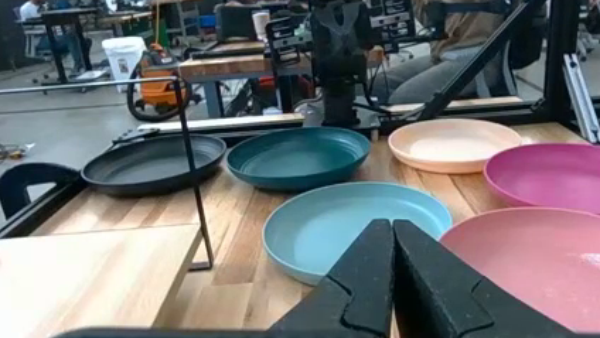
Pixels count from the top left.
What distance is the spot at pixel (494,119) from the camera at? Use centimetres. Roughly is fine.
~74 cm.
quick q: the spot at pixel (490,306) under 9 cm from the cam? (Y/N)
Y.
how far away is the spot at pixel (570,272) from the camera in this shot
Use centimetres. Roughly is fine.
~37 cm.
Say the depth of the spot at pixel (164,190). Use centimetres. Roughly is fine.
~64 cm.
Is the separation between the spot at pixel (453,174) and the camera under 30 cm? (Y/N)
N.
